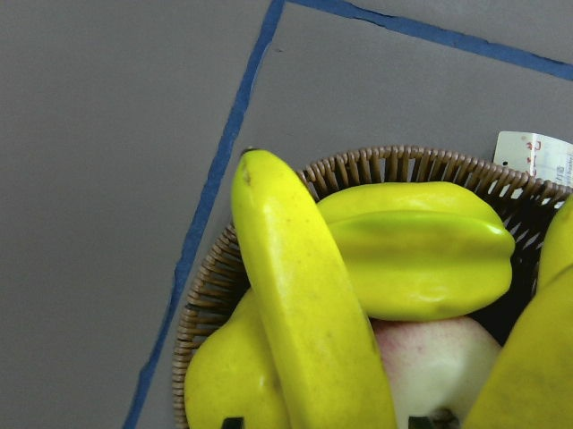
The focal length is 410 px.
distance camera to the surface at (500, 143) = 24.8cm
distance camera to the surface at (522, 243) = 22.1cm
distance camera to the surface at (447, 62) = 25.6cm
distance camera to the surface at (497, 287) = 18.3cm
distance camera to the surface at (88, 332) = 26.2cm
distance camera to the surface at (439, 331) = 17.8cm
